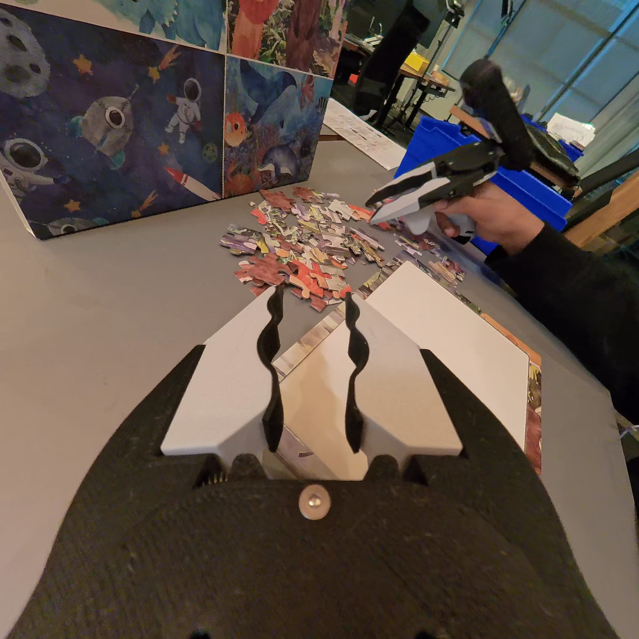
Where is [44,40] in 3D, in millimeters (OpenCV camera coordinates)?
(-133, -135, 130)

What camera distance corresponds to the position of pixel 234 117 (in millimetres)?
234

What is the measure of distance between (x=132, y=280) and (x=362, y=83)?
224.9 centimetres

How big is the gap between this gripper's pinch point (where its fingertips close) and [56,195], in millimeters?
177

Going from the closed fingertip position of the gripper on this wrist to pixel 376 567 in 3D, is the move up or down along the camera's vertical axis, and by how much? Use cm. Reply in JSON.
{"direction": "down", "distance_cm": 5.4}

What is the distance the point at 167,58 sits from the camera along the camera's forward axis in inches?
6.80

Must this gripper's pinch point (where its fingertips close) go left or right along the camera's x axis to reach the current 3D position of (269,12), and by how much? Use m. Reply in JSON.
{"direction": "left", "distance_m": 0.039}

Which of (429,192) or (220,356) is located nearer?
(220,356)

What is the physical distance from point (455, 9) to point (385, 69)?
5.738 feet

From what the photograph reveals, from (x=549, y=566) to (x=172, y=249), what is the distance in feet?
0.815

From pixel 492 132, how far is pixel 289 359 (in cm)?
33.6

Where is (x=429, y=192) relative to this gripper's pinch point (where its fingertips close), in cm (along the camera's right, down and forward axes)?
(13.3, -13.8, 17.0)

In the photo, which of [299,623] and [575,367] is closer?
[299,623]

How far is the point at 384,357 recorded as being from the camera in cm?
9.0

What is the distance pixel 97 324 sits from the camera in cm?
15.8

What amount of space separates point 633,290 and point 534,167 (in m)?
1.391

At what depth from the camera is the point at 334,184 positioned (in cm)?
40.3

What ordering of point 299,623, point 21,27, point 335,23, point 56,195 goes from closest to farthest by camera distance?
1. point 299,623
2. point 21,27
3. point 56,195
4. point 335,23

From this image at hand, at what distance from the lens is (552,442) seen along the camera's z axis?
249 mm

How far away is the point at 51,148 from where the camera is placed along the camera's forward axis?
0.154 metres

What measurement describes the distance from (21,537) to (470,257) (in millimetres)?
525

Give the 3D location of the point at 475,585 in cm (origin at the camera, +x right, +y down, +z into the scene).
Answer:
(2.4, 4.0, 4.1)

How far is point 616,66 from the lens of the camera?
405.4 centimetres

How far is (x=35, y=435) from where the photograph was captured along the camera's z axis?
12.0cm

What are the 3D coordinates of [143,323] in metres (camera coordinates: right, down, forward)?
(-0.111, 0.003, 0.169)

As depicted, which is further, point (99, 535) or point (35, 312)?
point (35, 312)

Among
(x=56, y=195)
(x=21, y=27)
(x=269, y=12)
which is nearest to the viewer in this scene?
(x=21, y=27)
